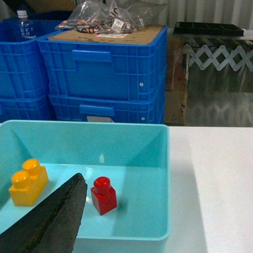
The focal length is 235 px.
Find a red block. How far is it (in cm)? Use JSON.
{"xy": [103, 195], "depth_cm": 36.8}
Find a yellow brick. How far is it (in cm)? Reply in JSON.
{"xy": [29, 181], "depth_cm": 38.0}
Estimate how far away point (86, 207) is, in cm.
39.3
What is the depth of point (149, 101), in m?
0.663
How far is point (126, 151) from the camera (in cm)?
47.1
